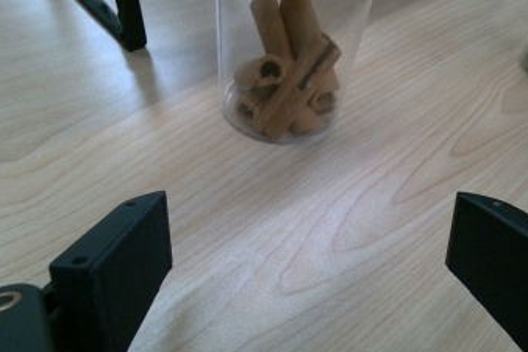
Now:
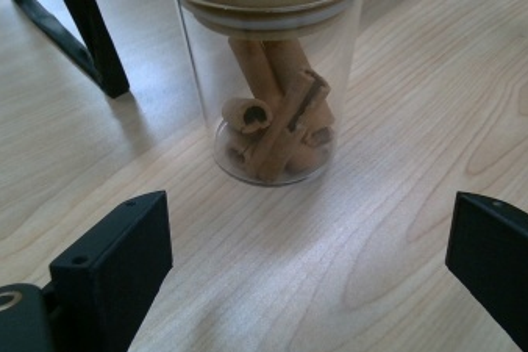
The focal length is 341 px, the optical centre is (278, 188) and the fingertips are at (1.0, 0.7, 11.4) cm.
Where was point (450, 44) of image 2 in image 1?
[447, 46]
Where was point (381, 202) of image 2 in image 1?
[374, 168]
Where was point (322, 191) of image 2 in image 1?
[321, 153]
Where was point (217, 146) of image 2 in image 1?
[227, 104]
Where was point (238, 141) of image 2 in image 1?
[248, 98]
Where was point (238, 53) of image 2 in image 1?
[256, 14]
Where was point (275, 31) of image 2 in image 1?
out of view
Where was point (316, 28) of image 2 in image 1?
out of view
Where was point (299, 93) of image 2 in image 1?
[312, 53]
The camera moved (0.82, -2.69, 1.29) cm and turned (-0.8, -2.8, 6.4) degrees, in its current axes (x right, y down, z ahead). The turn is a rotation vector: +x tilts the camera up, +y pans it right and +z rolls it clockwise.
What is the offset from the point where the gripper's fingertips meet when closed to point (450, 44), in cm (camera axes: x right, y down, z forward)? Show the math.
In image 1: (447, 46)
Lens distortion: small
Corrected for the turn = (447, 46) rotated by (0.8, 2.8, -6.4) degrees = (452, 17)
Disparity in y = 17 - 44 = -27 px
Pixels from centre = 17 - 188 = -171 px
Depth = (focal length * move down - pixels from centre * move ahead) / disparity = (341 * (-2.69) - (-171) * 1.29) / (-27) = (-917.29 - (-220.59)) / (-27) = -696.7 / (-27) = 25.8 cm
Right of the camera ~ 13.2 cm
Down from the camera ~ -11.0 cm
Offset = (right, down, depth) - fingertips = (13.2, -11.0, 25.8) - (1.0, 0.7, 11.4) = (12.2, -11.7, 14.4) cm
Between the fingers? no
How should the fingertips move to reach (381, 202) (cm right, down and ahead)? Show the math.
In image 1: (374, 168)
Lens distortion: small
Corrected for the turn = (374, 168) rotated by (0.8, 2.8, -6.4) degrees = (389, 151)
Disparity in y = 151 - 202 = -51 px
Pixels from centre = 151 - 188 = -37 px
Depth = (focal length * move down - pixels from centre * move ahead) / disparity = (341 * (-2.69) - (-37) * 1.29) / (-51) = (-917.29 - (-47.73)) / (-51) = -869.56 / (-51) = 17.1 cm
Right of the camera = (x - centre x) * depth / focal length = (381 - 278) * 17.1 / 341 = 5.2 cm
Down from the camera = (y - centre y) * depth / focal length = (202 - 188) * 17.1 / 341 = 0.7 cm
Offset = (right, down, depth) - fingertips = (5.2, 0.7, 17.1) - (1.0, 0.7, 11.4) = (4.2, 0.0, 5.7) cm
Between the fingers? no
